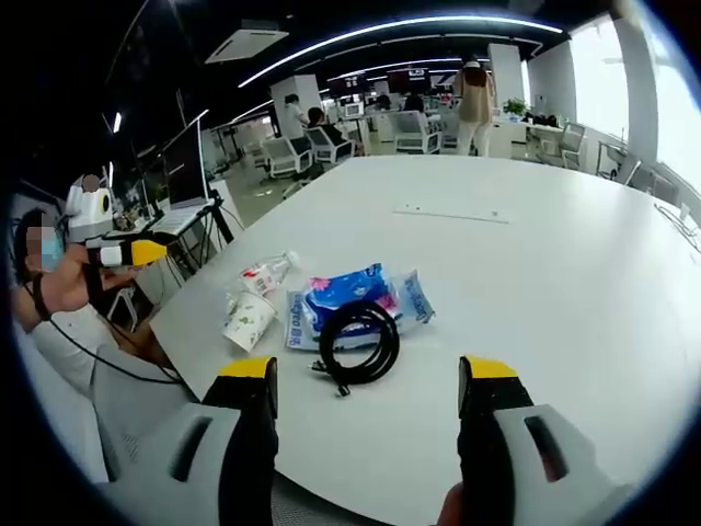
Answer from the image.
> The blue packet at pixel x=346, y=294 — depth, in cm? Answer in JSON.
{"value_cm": 34.2}
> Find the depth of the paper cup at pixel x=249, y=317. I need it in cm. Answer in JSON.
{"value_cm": 29.2}
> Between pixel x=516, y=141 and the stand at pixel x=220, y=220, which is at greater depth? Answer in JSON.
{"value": "pixel x=516, y=141"}
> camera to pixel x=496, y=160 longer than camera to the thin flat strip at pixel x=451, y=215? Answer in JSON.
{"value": true}
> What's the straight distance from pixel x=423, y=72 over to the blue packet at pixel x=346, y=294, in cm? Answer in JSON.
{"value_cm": 341.3}
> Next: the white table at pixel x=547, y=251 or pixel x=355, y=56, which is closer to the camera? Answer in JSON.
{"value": "white table at pixel x=547, y=251"}
